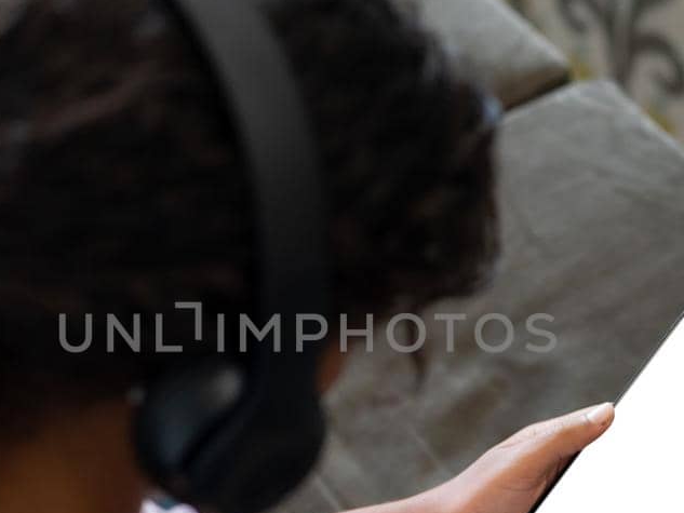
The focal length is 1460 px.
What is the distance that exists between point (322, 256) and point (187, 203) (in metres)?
0.05

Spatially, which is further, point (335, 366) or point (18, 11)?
point (335, 366)

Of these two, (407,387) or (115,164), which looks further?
(407,387)

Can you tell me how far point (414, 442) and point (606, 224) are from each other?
0.25 metres

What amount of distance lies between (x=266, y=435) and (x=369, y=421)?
56cm

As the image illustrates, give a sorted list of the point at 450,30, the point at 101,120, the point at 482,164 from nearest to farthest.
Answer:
the point at 101,120 < the point at 482,164 < the point at 450,30

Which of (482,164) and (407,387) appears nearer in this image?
(482,164)

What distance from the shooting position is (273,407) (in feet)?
1.68

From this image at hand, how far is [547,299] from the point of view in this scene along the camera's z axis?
3.68 feet

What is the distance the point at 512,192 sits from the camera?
3.92 feet

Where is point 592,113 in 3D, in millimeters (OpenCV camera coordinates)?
(212, -120, 1254)

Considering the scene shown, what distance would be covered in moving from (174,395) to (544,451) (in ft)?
1.36

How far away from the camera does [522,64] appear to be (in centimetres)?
130

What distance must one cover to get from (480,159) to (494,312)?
22.6 inches

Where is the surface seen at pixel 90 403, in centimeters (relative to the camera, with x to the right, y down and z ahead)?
(-9, 5, 52)

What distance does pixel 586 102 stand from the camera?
4.16 ft

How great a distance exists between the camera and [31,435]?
20.8 inches

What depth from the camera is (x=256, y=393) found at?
50cm

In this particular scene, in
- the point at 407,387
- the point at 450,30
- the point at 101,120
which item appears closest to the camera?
the point at 101,120

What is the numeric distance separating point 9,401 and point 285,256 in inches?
4.7

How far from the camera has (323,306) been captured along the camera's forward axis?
0.49 metres

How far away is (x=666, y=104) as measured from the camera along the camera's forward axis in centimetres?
168

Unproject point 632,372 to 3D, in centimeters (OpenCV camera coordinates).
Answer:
(21, 8, 107)
